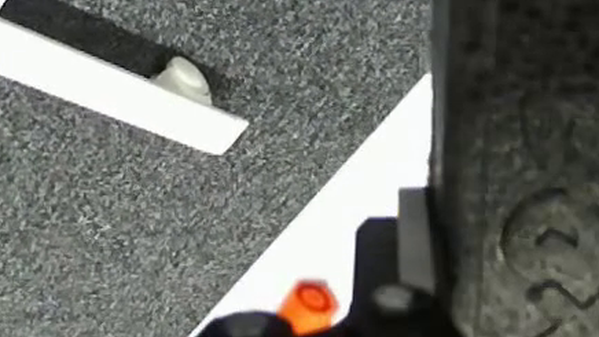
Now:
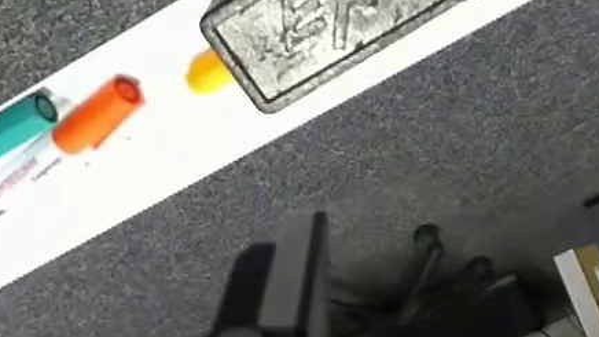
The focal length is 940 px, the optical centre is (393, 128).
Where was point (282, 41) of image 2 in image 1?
hidden
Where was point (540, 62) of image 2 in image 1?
out of view
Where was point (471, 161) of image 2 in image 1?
out of view
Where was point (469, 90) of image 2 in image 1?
out of view
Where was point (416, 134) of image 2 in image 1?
out of view
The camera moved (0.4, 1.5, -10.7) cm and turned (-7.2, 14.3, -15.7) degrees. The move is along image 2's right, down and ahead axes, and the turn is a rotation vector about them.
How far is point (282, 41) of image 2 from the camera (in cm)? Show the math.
In image 1: hidden, so can't triangulate
Depth by eye ≈ 37.4 cm
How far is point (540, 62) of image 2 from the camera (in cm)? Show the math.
In image 1: out of view, so can't triangulate
Depth by eye ≈ 199.8 cm
